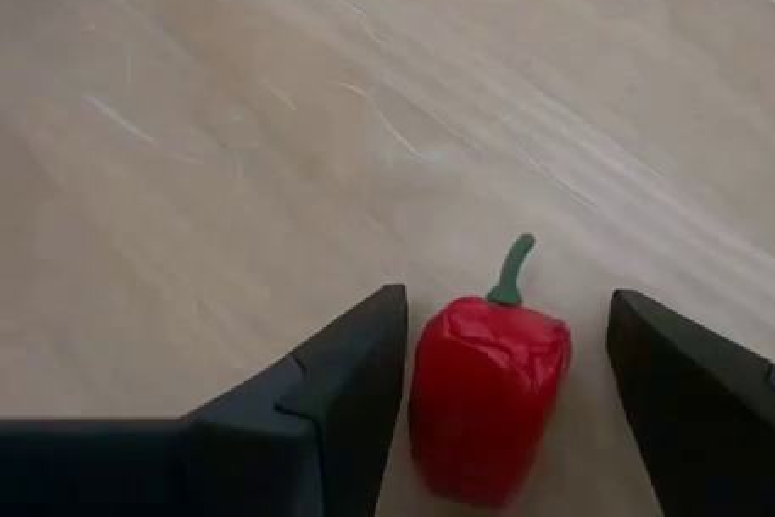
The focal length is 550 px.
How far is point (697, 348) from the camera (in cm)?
7.8
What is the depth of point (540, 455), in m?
0.101
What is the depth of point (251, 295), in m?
0.116
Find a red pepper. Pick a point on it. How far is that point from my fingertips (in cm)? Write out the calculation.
Where the fingertips would meet: pixel (516, 309), depth ≈ 10.9 cm
Red pepper: pixel (492, 348), depth ≈ 9.0 cm
Ahead = object depth - fingertip depth = 9.0 - 10.9 = -1.9 cm
Right of the fingertips ≈ -0.6 cm
Down from the fingertips ≈ 0.3 cm
Distance = √(ahead² + right² + down²) = √((-1.9)² + (-0.6)² + 0.3²) = 2.0 cm
